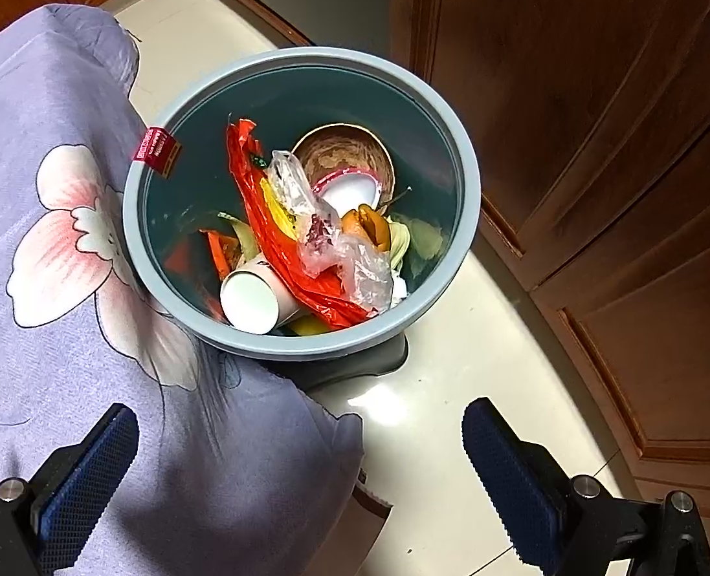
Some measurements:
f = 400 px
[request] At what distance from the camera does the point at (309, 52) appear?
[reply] 27.0 cm.
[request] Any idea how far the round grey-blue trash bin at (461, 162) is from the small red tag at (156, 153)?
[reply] The distance is about 21.1 cm.
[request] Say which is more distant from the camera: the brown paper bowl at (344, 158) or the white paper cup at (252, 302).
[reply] I'd go with the brown paper bowl.
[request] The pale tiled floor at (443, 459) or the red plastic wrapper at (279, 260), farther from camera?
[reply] The pale tiled floor, I'd say.
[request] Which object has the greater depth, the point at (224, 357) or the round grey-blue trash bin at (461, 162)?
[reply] Probably the point at (224, 357).
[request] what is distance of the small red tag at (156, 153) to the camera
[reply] 25.0 cm from the camera.
